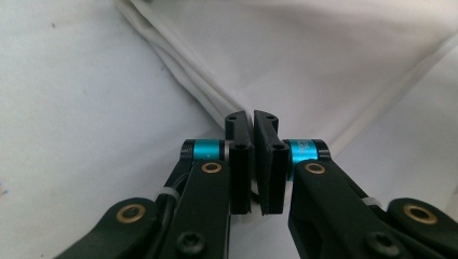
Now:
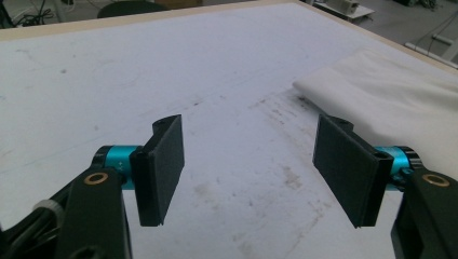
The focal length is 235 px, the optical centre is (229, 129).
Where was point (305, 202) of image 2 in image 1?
[251, 46]
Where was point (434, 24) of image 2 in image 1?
out of view
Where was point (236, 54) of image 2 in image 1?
out of view
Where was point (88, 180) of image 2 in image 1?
on the gripper
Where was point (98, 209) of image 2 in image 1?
on the gripper
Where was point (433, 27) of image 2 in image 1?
out of view
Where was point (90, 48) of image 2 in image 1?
out of view
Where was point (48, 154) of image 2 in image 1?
out of view
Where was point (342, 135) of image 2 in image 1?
on the gripper
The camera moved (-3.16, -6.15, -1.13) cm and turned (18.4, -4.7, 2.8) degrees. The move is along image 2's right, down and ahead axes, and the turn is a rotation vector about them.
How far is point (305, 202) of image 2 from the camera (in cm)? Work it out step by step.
Same point in image 1: (251, 46)
Lens distortion: small
Corrected for the turn = (251, 46) rotated by (-18.4, 4.7, -2.8) degrees = (267, 123)
Shift in y = 123 - 202 = -79 px
Pixels from centre = 123 - 129 = -6 px
Depth = (focal length * move down - pixels from centre * move ahead) / shift = (235 * (-6.15) - (-6) * (-1.13)) / (-79) = (-1445.25 - 6.78) / (-79) = -1452.03 / (-79) = 18.4 cm
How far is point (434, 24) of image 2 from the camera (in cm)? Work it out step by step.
Same point in image 1: out of view, so can't triangulate
Estimated depth ~ 275.4 cm
